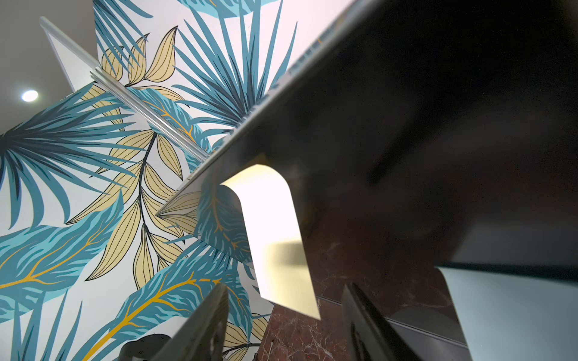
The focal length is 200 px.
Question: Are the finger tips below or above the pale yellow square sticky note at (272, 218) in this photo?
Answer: The finger tips appear below the pale yellow square sticky note at (272, 218) in the photo.

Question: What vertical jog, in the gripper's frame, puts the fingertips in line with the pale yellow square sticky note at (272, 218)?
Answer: For the arm to point straight at the pale yellow square sticky note at (272, 218), its up/down shift in the gripper frame is 2.1 centimetres up.

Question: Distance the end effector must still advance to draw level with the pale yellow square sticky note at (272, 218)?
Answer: Along the gripper's pointing direction, the pale yellow square sticky note at (272, 218) lies ahead of the fingertips by 2.5 centimetres.

